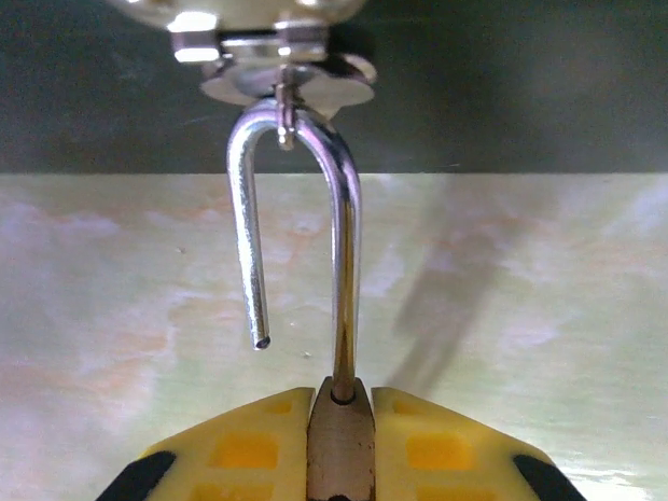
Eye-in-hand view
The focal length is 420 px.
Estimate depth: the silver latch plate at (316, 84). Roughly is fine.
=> 0.06 m
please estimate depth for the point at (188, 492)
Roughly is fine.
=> 0.06 m
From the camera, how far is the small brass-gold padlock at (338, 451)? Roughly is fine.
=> 0.07 m
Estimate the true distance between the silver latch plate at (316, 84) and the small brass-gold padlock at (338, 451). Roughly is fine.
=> 0.06 m
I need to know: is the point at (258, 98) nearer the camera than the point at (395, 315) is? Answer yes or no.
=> Yes
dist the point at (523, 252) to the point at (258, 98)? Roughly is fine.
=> 0.08 m
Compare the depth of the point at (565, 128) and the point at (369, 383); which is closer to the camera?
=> The point at (565, 128)
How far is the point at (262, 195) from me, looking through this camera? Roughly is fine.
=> 0.11 m
